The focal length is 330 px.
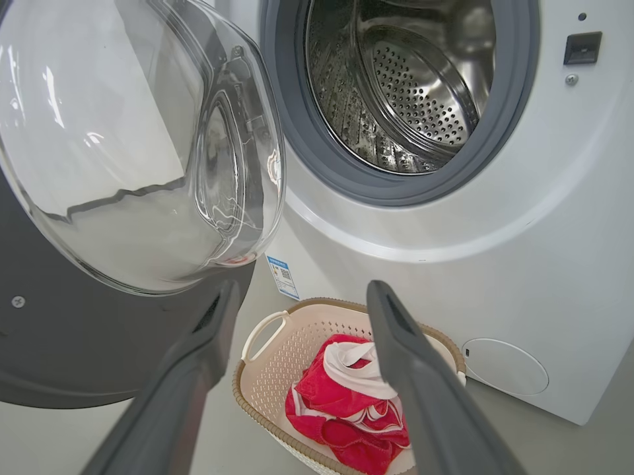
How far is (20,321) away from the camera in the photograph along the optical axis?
0.581 ft

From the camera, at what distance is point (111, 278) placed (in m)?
0.236

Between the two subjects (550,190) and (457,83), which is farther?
(457,83)

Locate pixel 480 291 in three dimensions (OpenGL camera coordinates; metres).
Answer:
(0.198, -0.066, -0.412)

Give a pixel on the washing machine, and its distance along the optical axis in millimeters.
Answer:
[530,251], 344 millimeters

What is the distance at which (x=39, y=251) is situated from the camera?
187 mm

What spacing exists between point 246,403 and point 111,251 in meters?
0.291

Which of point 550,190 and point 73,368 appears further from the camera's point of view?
point 550,190

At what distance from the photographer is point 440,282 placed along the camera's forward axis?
44.4 cm

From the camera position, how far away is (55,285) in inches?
7.73

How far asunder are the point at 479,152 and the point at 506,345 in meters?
0.257

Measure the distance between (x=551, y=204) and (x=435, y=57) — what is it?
0.454m

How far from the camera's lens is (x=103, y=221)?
8.85 inches

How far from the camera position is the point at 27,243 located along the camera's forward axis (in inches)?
7.12

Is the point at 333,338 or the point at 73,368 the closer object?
the point at 73,368

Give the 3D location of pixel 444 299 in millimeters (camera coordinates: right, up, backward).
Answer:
(173, -85, -458)

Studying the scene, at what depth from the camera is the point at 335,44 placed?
609mm

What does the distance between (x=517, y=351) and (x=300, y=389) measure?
0.294 m
